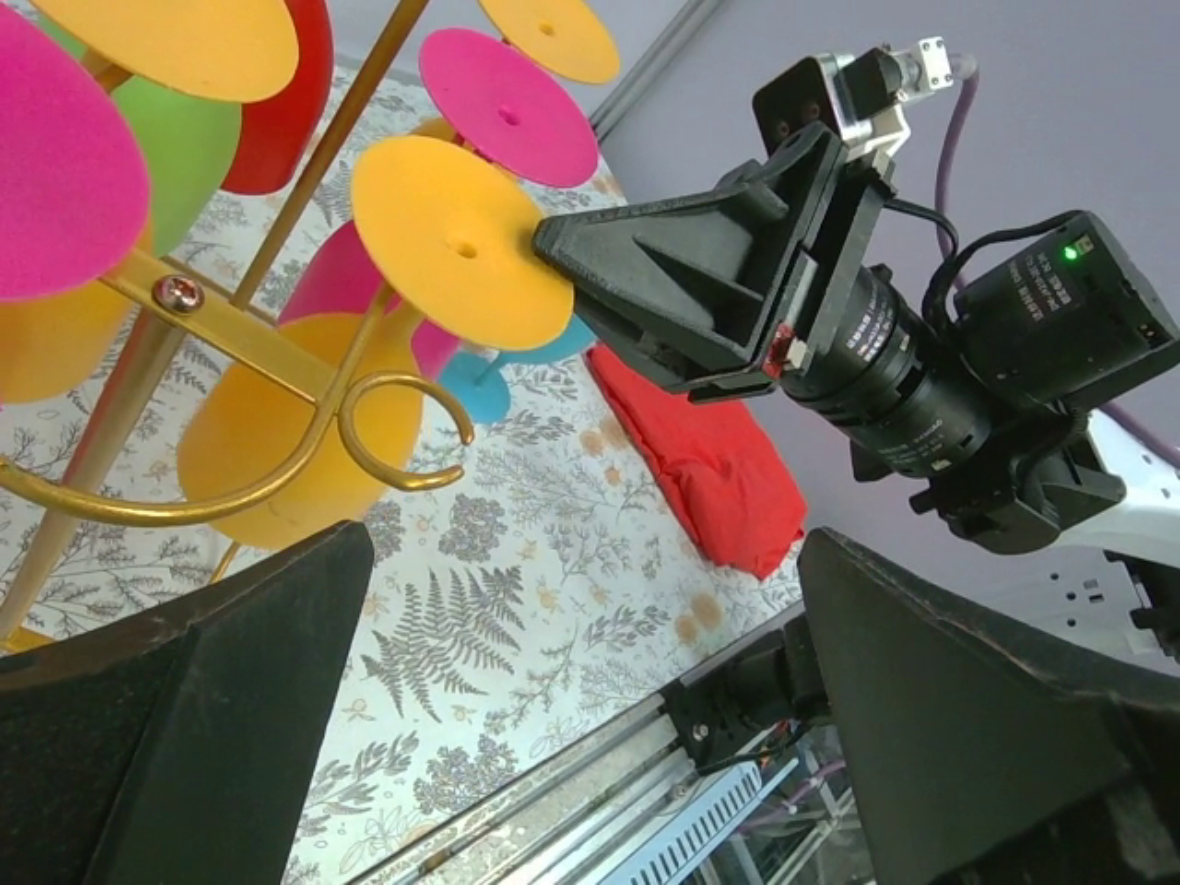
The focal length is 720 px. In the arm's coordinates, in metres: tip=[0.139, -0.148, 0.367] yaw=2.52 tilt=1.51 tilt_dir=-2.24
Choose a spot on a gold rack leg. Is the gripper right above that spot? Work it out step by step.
Gold rack leg: at (153, 342)
Going straight down, the gripper lands at: (175, 792)
Error right in the image ≈ -0.086 m
Error up in the image ≈ 0.045 m
Image right, in the arm's axes = (cos(yaw), sin(yaw)) = (cos(2.52), sin(2.52)) = (-0.813, 0.582)
Image up, in the arm's axes = (-sin(yaw), cos(yaw)) = (-0.582, -0.813)
Move = error right × image right + error up × image up = -0.086 × (-0.813, 0.582) + 0.045 × (-0.582, -0.813) = (0.044, -0.087) m
Target = tip + move = (0.139, -0.148) + (0.044, -0.087) = (0.183, -0.235) m
Length of the move = √(0.044² + (-0.087)²) = 0.097 m
Lined up (within 0.02 m)? 0.097 ≥ 0.02, so no
